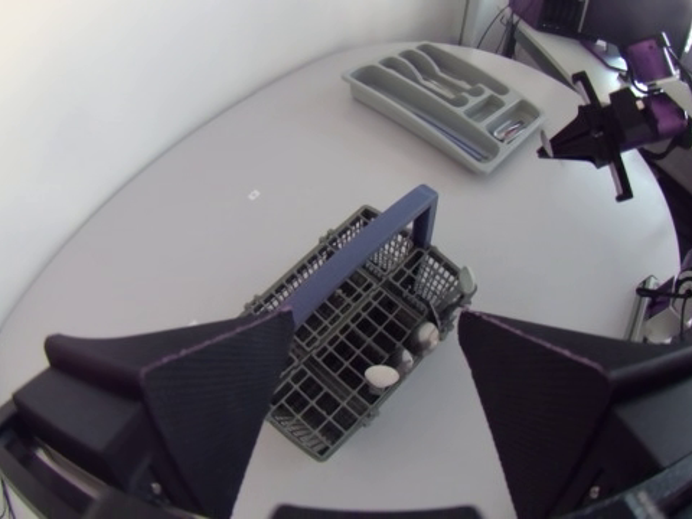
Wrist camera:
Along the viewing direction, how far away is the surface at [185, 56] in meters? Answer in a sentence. The surface at [185, 56] lies at roughly 0.497 m from the camera.
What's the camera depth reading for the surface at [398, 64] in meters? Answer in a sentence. The depth of the surface at [398, 64] is 0.630 m.
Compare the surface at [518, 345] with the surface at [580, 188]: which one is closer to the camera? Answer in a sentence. Of the surface at [518, 345] and the surface at [580, 188], the camera is closer to the surface at [518, 345].
